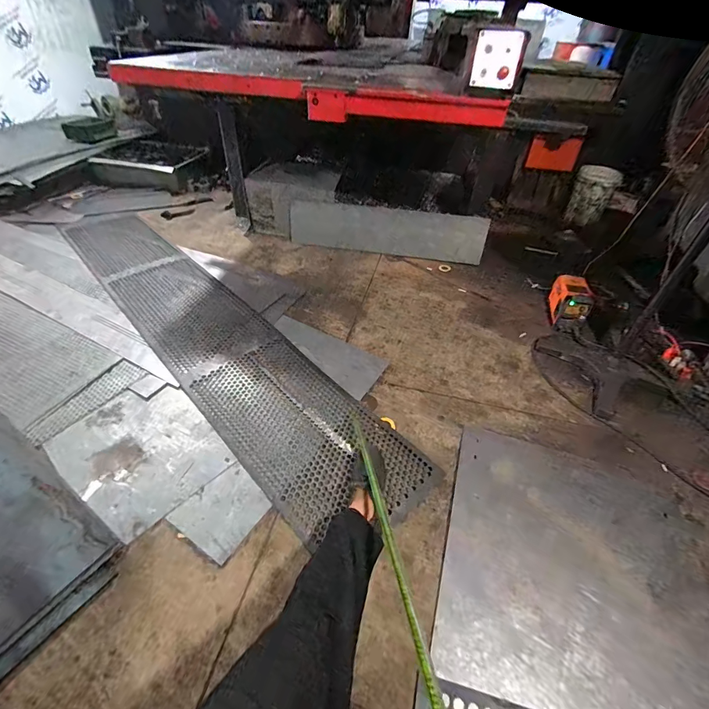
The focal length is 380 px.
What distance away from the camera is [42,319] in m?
1.868

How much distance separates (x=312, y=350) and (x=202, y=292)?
0.726 meters

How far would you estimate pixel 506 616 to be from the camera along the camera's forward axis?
1.006 meters

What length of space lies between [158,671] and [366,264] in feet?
6.852

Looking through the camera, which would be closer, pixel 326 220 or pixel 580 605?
pixel 580 605

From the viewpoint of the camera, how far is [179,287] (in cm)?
205.5

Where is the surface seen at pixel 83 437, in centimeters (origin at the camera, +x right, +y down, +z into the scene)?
(-98.6, 30.1, 136.7)

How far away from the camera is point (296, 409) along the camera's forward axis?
149.1cm

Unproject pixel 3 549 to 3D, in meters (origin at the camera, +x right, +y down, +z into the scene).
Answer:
(-1.008, 0.560, 1.080)

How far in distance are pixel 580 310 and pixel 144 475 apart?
2020 millimetres

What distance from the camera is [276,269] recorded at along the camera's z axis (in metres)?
2.340

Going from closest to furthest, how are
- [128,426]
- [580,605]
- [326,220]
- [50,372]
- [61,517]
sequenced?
1. [580,605]
2. [61,517]
3. [128,426]
4. [50,372]
5. [326,220]

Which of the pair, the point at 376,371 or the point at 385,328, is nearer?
the point at 376,371

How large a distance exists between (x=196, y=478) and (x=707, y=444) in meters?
1.963

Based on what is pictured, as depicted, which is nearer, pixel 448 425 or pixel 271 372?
pixel 448 425

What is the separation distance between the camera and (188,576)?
1.054m

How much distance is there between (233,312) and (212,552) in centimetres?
114.0

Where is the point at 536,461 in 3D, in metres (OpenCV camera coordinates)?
(0.643, 0.378, 1.331)

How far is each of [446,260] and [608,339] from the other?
1.061 m

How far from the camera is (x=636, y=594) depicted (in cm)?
105.8

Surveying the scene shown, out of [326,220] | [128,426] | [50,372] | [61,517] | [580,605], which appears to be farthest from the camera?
[326,220]

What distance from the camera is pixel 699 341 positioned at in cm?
166.7

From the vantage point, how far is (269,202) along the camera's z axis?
252.2 centimetres
